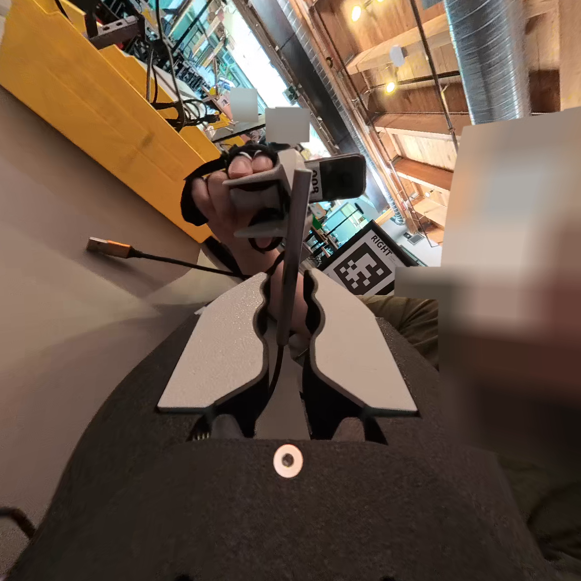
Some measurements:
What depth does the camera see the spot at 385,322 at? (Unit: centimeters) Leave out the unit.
9.3
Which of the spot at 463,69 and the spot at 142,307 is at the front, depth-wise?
spot at 142,307
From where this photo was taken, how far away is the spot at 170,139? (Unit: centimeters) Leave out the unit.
30.1
